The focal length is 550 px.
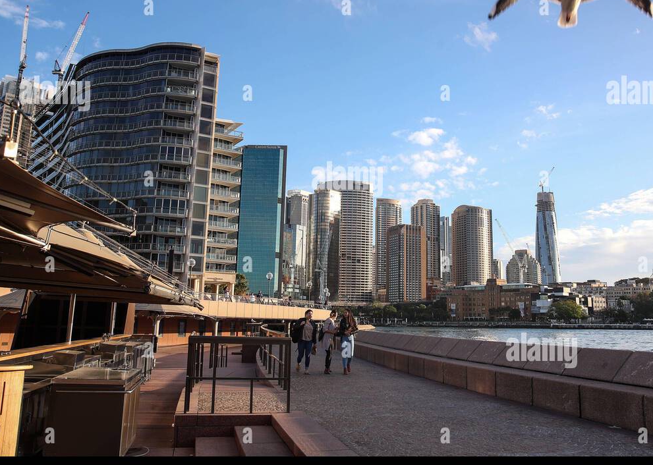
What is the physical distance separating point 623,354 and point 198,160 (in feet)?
242

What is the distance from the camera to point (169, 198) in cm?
7473

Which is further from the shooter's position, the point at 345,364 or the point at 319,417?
the point at 345,364

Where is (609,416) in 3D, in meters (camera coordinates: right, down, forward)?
(3.72, 2.42, 7.20)

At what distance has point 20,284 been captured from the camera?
429 inches

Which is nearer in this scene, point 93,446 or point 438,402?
point 93,446

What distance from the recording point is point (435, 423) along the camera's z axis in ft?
24.2

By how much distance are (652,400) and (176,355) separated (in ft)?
77.0

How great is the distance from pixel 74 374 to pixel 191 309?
3578cm

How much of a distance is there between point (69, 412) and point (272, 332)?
12059mm

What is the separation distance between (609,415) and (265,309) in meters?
63.1

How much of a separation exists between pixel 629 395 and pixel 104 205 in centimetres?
7596

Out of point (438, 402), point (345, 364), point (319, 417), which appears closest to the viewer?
point (319, 417)

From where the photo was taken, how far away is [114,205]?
244ft

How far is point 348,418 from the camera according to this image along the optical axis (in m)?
7.79

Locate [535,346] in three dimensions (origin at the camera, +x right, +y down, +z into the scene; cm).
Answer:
(391, 212, 1023)

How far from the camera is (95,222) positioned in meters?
5.70

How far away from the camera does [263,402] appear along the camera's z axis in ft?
28.6

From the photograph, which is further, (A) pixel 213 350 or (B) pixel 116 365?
(A) pixel 213 350

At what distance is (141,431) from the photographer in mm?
8155

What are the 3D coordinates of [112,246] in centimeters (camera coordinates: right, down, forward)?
(-637, 39, 1667)

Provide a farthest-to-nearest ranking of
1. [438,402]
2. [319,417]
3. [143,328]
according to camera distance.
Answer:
[143,328] > [438,402] > [319,417]

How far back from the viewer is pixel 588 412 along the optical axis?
25.0ft
